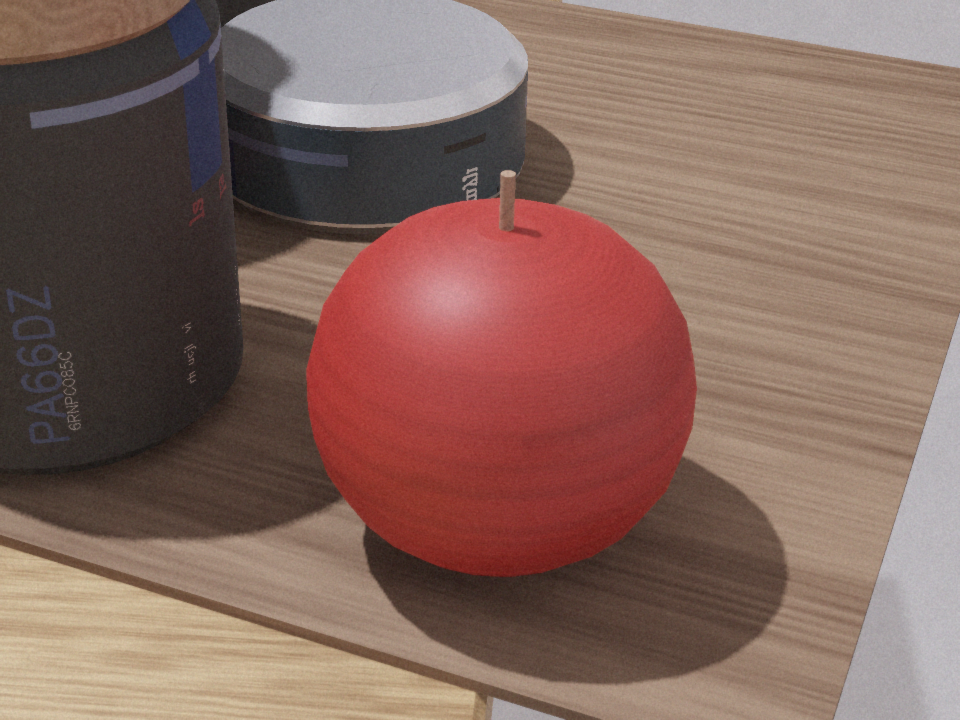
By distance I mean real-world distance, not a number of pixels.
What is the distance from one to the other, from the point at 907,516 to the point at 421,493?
1.381m

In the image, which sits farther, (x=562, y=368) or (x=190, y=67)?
(x=190, y=67)

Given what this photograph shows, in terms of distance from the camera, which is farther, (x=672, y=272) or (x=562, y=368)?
(x=672, y=272)

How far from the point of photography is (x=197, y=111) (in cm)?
29.6

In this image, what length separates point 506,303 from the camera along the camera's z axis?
0.260 metres

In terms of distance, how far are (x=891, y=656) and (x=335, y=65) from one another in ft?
3.704

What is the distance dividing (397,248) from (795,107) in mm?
231

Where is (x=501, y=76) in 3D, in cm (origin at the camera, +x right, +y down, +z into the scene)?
(0.5, -7.0, 40.2)

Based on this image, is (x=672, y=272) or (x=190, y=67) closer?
(x=190, y=67)

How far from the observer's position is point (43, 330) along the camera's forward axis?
294 millimetres

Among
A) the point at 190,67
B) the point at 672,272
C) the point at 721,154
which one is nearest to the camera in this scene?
the point at 190,67

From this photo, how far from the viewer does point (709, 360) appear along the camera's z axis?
14.10 inches

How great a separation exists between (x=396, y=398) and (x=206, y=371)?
74mm

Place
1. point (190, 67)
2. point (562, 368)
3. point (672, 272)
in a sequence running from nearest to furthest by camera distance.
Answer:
point (562, 368)
point (190, 67)
point (672, 272)

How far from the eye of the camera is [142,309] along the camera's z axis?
30.2 cm

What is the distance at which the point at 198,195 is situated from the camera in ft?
0.996

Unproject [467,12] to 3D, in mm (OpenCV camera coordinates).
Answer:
(-3, -93, 435)

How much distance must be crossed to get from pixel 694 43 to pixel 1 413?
0.284 m

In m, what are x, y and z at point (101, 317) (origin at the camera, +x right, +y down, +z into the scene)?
(-0.069, -0.008, 0.297)

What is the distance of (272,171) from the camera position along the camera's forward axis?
0.395 metres

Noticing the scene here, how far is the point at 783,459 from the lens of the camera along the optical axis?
0.328 metres

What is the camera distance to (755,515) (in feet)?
1.025

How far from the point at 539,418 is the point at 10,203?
100 mm
